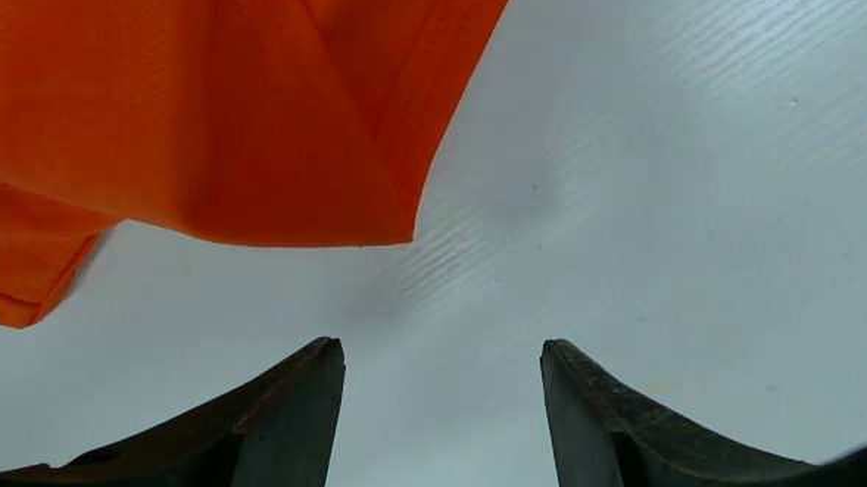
Along the approach direction, how far is the orange cloth at [245, 84] past the fingertips?
a) 0.015m
b) 0.008m
c) 0.026m
d) 0.047m

d

So if I just push forward from here, do I pass within 0.051m of the orange cloth at [245, 84]?
a) Yes
b) No

b

